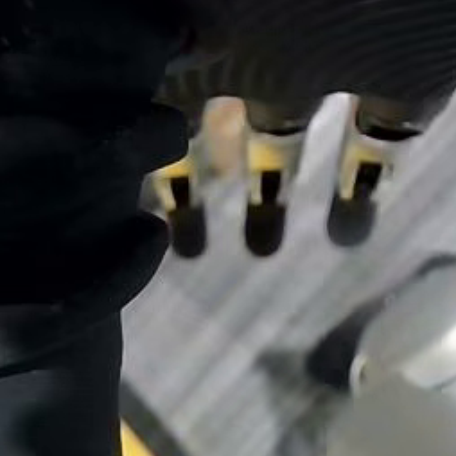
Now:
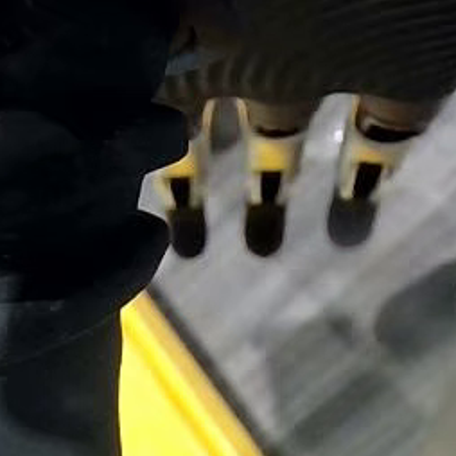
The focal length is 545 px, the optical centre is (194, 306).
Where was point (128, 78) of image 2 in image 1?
on the gripper
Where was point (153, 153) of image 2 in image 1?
on the gripper
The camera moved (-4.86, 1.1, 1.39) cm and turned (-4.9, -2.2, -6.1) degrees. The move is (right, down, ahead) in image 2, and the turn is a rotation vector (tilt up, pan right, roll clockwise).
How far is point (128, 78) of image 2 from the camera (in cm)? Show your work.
In image 1: it moves with the camera, so can't triangulate
Depth by eye ≈ 5.8 cm
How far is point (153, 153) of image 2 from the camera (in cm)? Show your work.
In image 1: it moves with the camera, so can't triangulate
Depth by eye ≈ 6.4 cm
